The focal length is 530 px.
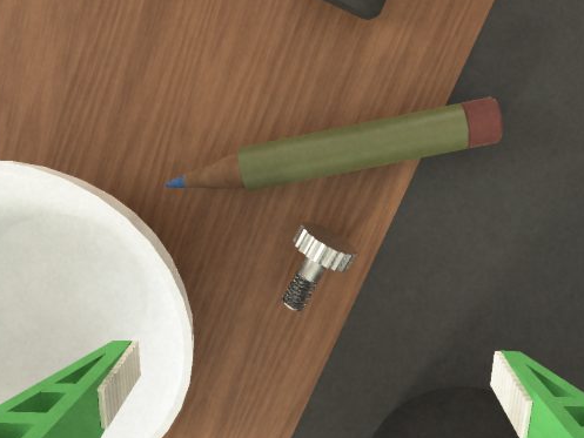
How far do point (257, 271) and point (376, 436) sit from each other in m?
0.094

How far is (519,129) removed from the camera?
20.1 centimetres

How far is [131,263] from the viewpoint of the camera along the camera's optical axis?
0.218 m

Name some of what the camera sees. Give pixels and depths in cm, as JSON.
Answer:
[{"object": "marker", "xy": [353, 147], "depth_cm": 18.9}, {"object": "bowl", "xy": [59, 298], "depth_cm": 22.5}, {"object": "bolt", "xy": [319, 257], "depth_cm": 19.3}]

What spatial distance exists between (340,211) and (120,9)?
109 millimetres

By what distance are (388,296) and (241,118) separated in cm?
9.4

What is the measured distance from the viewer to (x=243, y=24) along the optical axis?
196 millimetres

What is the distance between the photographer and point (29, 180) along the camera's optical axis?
0.626 feet

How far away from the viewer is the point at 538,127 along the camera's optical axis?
0.200 meters

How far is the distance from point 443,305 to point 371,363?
1.60 inches

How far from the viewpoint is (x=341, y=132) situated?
0.629ft

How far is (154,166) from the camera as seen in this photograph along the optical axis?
0.696 feet

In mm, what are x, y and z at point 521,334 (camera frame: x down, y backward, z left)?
(50, -224, -99)

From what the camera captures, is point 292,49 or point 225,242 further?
point 225,242

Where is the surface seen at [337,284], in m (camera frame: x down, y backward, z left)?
(0.028, -0.221, -0.019)

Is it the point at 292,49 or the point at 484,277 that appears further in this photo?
the point at 484,277

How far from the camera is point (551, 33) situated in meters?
0.191
